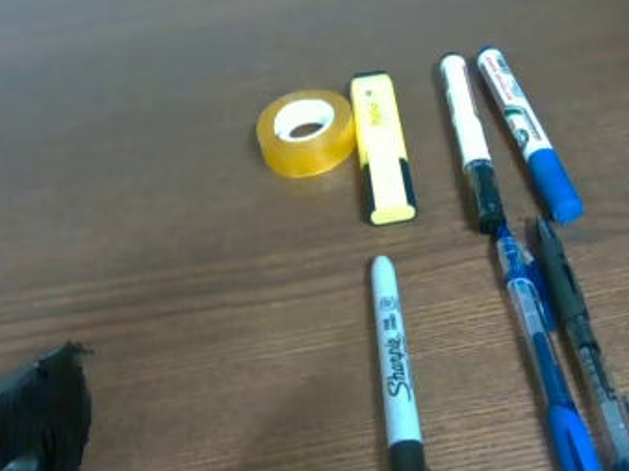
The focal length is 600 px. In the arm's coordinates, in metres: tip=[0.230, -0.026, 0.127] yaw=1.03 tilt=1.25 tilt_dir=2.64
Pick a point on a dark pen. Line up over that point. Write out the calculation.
Dark pen: pixel (615, 403)
Where the gripper would land: below the picture
Error right in the picture ~ 0.070 m
Error up in the picture ~ 0.055 m
Picture right, in the arm's axes = (cos(yaw), sin(yaw)) = (cos(1.03), sin(1.03)) = (0.515, 0.857)
Picture up, in the arm's axes = (-sin(yaw), cos(yaw)) = (-0.857, 0.515)
Move = error right * picture right + error up * picture up = 0.070 * (0.515, 0.857) + 0.055 * (-0.857, 0.515) = (-0.011, 0.088) m
New position = tip + move = (0.230, -0.026) + (-0.011, 0.088) = (0.219, 0.062) m
Distance to move = sqrt((-0.011)**2 + 0.088**2) = 0.089 m
Already lined up (within 0.02 m)? 0.089 >= 0.02, so no
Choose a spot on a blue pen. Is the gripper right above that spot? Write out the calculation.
Blue pen: pixel (577, 457)
Where the gripper would land: below the picture
Error right in the picture ~ 0.052 m
Error up in the picture ~ 0.034 m
Picture right, in the arm's axes = (cos(yaw), sin(yaw)) = (cos(1.03), sin(1.03)) = (0.515, 0.857)
Picture up, in the arm's axes = (-sin(yaw), cos(yaw)) = (-0.857, 0.515)
Move = error right * picture right + error up * picture up = 0.052 * (0.515, 0.857) + 0.034 * (-0.857, 0.515) = (-0.002, 0.062) m
New position = tip + move = (0.230, -0.026) + (-0.002, 0.062) = (0.228, 0.036) m
Distance to move = sqrt((-0.002)**2 + 0.062**2) = 0.062 m
Lined up (within 0.02 m)? 0.062 >= 0.02, so no
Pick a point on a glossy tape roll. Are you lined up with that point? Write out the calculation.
Glossy tape roll: pixel (305, 121)
Where the gripper would land: below the picture
Error right in the picture ~ -0.063 m
Error up in the picture ~ 0.223 m
Picture right, in the arm's axes = (cos(yaw), sin(yaw)) = (cos(1.03), sin(1.03)) = (0.515, 0.857)
Picture up, in the arm's axes = (-sin(yaw), cos(yaw)) = (-0.857, 0.515)
Move = error right * picture right + error up * picture up = -0.063 * (0.515, 0.857) + 0.223 * (-0.857, 0.515) = (-0.224, 0.061) m
New position = tip + move = (0.230, -0.026) + (-0.224, 0.061) = (0.006, 0.035) m
Distance to move = sqrt((-0.224)**2 + 0.061**2) = 0.232 m
Lined up (within 0.02 m)? 0.232 >= 0.02, so no
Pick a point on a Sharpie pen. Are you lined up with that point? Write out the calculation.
Sharpie pen: pixel (403, 431)
Where the gripper would land: below the picture
Error right in the picture ~ -0.008 m
Error up in the picture ~ 0.046 m
Picture right, in the arm's axes = (cos(yaw), sin(yaw)) = (cos(1.03), sin(1.03)) = (0.515, 0.857)
Picture up, in the arm's axes = (-sin(yaw), cos(yaw)) = (-0.857, 0.515)
Move = error right * picture right + error up * picture up = -0.008 * (0.515, 0.857) + 0.046 * (-0.857, 0.515) = (-0.044, 0.017) m
New position = tip + move = (0.230, -0.026) + (-0.044, 0.017) = (0.186, -0.009) m
Distance to move = sqrt((-0.044)**2 + 0.017**2) = 0.047 m
Lined up (within 0.02 m)? 0.047 >= 0.02, so no
